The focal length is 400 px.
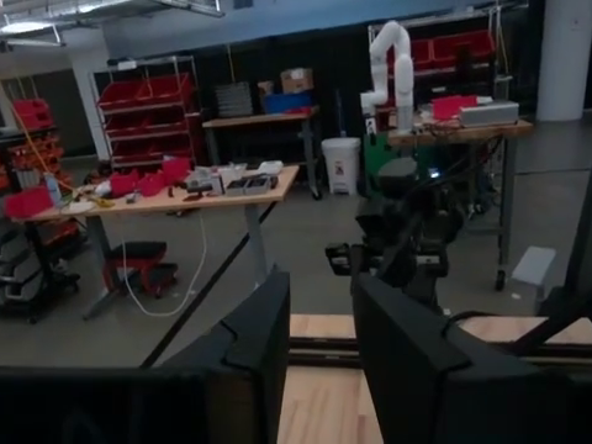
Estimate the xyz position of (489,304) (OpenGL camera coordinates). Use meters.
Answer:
(1.155, -0.492, -2.388)

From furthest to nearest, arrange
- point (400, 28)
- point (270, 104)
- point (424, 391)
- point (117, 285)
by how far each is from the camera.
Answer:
point (270, 104)
point (117, 285)
point (400, 28)
point (424, 391)

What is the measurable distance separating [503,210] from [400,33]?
1182 millimetres

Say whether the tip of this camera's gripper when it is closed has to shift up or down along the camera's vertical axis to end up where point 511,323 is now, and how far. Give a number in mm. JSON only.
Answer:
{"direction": "down", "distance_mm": 202}

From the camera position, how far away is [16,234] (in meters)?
2.873

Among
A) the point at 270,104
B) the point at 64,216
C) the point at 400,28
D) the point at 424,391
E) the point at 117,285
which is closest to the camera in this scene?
the point at 424,391

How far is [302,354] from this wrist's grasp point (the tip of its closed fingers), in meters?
0.790

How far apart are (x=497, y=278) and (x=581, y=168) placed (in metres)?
2.523

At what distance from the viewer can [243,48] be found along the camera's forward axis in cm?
496.0

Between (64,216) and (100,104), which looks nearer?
(64,216)

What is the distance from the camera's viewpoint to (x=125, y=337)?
8.360 feet

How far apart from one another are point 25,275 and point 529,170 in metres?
4.794

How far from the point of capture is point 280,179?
2.644 meters

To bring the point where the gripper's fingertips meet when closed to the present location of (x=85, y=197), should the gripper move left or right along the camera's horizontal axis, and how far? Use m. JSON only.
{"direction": "left", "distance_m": 1.468}

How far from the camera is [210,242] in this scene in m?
3.865

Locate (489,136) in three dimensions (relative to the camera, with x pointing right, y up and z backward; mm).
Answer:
(1073, 477, -2226)

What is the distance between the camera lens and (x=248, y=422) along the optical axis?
0.166ft

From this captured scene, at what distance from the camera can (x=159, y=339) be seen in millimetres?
2487

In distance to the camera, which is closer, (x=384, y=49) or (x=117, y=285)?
(x=384, y=49)

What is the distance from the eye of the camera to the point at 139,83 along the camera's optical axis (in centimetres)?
505.6

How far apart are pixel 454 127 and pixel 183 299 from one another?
7.066 ft

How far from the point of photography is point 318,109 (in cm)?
477.0

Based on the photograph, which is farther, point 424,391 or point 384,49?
point 384,49

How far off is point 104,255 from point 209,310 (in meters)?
0.969

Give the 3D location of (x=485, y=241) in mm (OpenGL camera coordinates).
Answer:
(1484, -150, -3136)

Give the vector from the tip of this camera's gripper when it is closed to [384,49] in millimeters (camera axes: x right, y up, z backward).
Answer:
(491, 999, -2167)

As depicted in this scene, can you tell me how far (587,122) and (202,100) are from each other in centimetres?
513.1
